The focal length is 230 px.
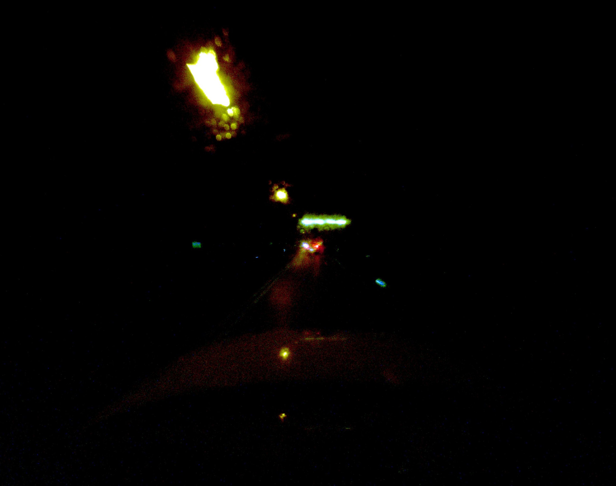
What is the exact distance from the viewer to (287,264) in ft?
55.2

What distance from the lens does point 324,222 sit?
38.1 meters

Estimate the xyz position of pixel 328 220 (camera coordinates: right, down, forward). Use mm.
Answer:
(2657, -3475, 38096)

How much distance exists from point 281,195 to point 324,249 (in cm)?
2251

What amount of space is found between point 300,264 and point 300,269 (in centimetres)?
76

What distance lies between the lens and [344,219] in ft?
125

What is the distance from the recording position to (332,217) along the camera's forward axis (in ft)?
125

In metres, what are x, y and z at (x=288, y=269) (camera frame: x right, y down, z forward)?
(-1.36, 1.61, 13.29)

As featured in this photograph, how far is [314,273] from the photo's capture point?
124ft

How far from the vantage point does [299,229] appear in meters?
38.1

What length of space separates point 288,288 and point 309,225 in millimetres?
30376

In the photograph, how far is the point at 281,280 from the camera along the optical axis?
977 cm

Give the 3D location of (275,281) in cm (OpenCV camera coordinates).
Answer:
(-152, 158, 936)

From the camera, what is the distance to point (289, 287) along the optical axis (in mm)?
8025

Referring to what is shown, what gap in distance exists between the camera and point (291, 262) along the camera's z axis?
18.5 metres
